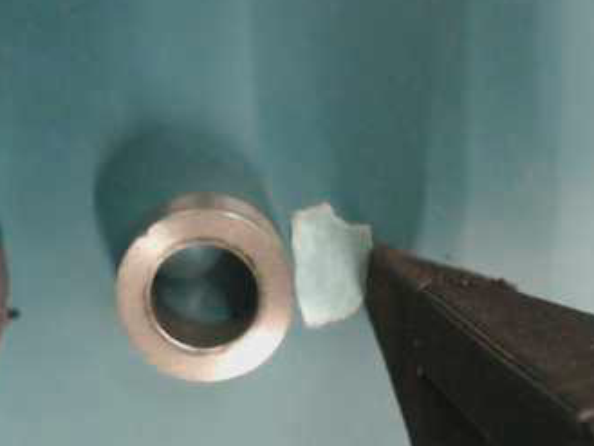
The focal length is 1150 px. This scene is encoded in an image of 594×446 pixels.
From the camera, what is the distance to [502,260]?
0.547 ft

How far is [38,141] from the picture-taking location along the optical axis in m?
0.16

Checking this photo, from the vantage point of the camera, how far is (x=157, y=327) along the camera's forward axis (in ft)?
0.52

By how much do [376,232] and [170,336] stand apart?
1.29 inches

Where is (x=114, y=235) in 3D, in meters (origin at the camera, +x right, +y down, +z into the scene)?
(-0.026, 0.002, 0.162)

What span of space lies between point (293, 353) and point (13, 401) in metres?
0.04

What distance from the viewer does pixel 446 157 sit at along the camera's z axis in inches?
6.38

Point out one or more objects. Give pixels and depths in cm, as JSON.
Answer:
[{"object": "tape scrap", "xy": [329, 264], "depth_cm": 16.5}, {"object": "washer", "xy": [204, 288], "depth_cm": 16.6}]

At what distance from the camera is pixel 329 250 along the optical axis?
165 millimetres

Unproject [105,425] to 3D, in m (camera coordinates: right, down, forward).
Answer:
(-0.028, 0.030, 0.169)

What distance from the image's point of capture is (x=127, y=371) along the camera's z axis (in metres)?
0.17

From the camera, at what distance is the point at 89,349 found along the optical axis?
16.6 centimetres

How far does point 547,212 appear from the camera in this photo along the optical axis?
16.5 cm
